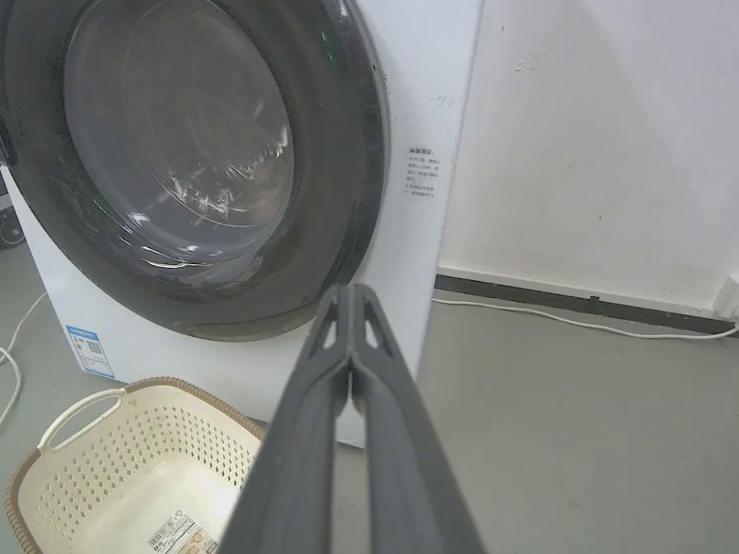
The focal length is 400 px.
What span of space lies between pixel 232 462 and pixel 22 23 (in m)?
0.588

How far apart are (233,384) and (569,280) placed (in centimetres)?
79.5

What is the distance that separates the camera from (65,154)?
1.504 ft

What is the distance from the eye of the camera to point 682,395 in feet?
2.636

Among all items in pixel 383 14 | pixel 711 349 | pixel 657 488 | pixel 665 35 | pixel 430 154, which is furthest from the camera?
pixel 711 349

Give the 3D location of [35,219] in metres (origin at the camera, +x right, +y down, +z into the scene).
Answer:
(-0.486, -0.084, 0.532)

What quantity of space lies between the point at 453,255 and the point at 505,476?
1.720 feet

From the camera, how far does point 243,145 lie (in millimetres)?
444

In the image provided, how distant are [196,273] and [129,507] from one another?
360 mm

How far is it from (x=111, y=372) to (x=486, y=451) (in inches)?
26.35

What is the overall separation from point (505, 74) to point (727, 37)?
374mm

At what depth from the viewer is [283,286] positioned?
42.7 centimetres

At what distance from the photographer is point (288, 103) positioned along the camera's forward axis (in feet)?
1.155

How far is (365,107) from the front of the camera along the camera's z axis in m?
0.315

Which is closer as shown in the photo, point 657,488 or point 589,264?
point 657,488

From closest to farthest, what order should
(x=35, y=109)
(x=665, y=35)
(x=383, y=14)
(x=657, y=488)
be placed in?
(x=383, y=14)
(x=35, y=109)
(x=657, y=488)
(x=665, y=35)

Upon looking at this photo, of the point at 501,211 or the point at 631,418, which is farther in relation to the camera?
the point at 501,211

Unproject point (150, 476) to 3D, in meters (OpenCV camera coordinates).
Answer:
(-0.331, 0.302, 0.572)

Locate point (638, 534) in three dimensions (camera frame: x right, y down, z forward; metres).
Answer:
(0.382, 0.366, 0.570)

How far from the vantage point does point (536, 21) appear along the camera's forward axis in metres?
0.741

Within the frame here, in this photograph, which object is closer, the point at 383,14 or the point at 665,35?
the point at 383,14

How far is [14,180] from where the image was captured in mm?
464

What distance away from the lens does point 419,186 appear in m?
0.388
